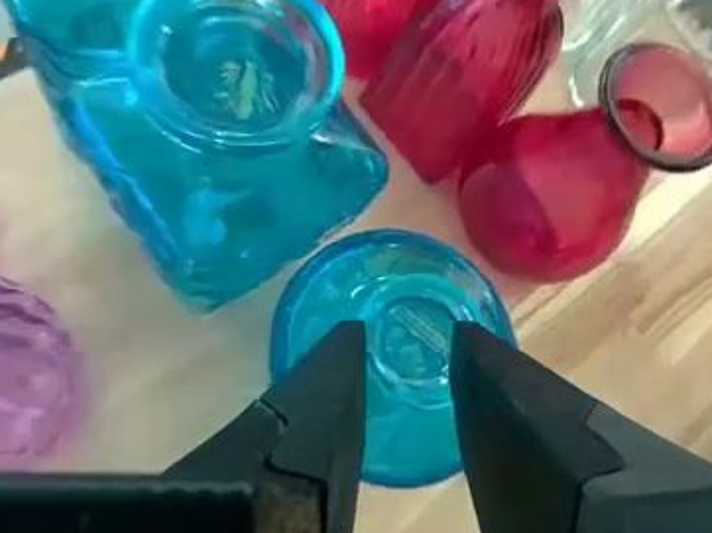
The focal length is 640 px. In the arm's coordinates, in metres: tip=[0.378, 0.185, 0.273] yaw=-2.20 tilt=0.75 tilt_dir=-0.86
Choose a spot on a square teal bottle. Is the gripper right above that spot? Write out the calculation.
Square teal bottle: pixel (238, 162)
Where the gripper would land: (276, 451)
Gap right in the image ≈ -0.033 m
Gap up in the image ≈ 0.050 m
Image right, in the arm's axes = (cos(yaw), sin(yaw)) = (cos(-2.20), sin(-2.20)) = (-0.589, -0.808)
Image up, in the arm's axes = (-sin(yaw), cos(yaw)) = (0.808, -0.589)
Move = gap right × image right + gap up × image up = -0.033 × (-0.589, -0.808) + 0.050 × (0.808, -0.589) = (0.060, -0.003) m
Goal = tip + move = (0.378, 0.185) + (0.060, -0.003) = (0.438, 0.182) m
Distance to move = √(0.060² + (-0.003)²) = 0.060 m
Lined up (within 0.02 m)? 0.060 ≥ 0.02, so no
